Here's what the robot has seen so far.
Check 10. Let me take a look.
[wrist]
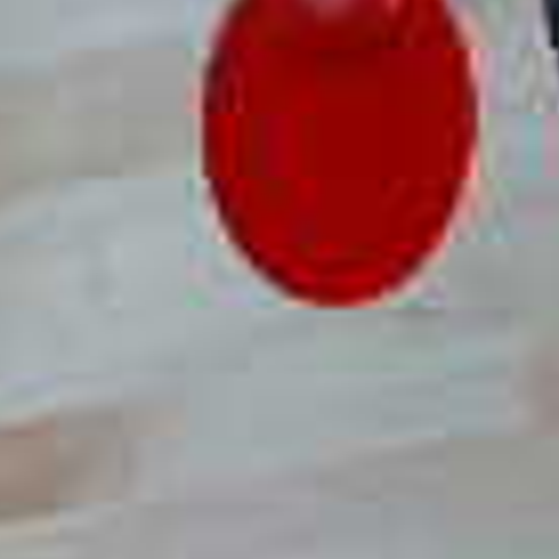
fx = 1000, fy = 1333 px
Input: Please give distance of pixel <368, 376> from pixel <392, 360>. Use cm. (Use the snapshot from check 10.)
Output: 1.1
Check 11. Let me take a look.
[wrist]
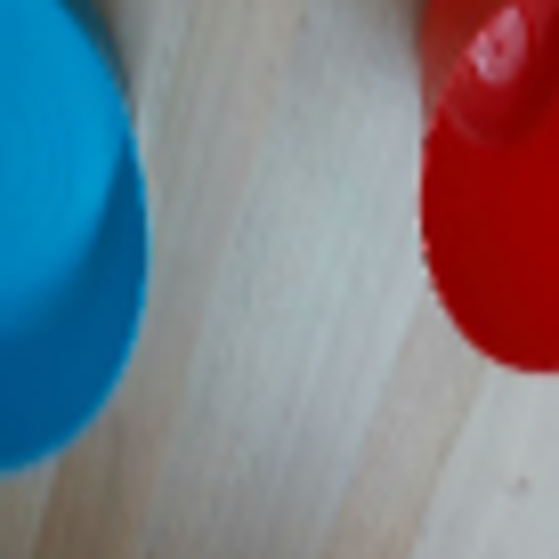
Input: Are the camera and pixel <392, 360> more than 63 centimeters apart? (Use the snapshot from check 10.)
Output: nope
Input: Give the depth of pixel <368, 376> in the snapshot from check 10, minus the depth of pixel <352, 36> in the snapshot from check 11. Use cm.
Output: 5.5
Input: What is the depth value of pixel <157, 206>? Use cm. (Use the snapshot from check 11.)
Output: 38.3
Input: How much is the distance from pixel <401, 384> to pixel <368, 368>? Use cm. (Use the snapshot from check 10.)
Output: 1.5
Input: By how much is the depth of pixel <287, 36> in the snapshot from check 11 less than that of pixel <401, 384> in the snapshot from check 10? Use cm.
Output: 5.5
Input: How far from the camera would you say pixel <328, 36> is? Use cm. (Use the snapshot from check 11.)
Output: 35.8
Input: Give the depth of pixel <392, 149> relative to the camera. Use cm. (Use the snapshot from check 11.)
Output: 36.9
